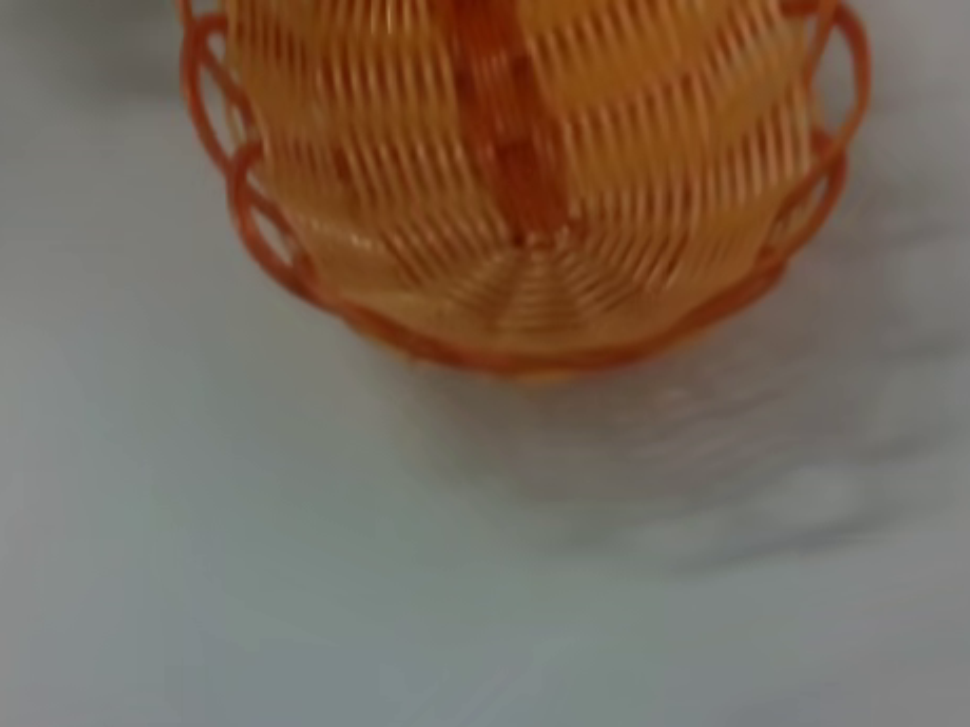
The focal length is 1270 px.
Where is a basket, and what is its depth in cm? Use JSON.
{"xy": [517, 188], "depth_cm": 27.2}
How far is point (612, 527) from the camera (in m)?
0.250
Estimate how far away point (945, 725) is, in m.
0.228
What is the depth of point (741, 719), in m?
0.233
